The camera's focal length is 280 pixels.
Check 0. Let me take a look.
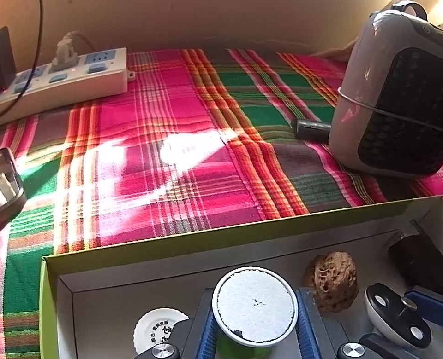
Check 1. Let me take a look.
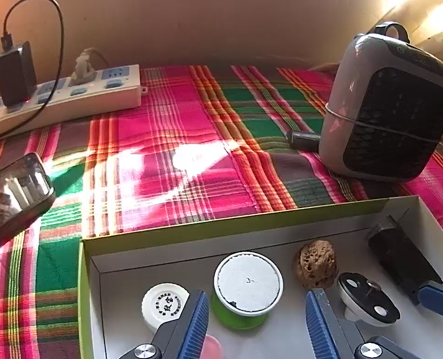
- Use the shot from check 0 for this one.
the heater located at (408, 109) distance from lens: 6.3 in
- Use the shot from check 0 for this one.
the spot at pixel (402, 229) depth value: 5.5 in
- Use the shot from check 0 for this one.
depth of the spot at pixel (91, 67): 9.5 in
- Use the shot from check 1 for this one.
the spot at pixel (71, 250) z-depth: 6.6 in
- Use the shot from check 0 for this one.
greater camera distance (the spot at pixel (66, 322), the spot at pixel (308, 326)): the spot at pixel (66, 322)
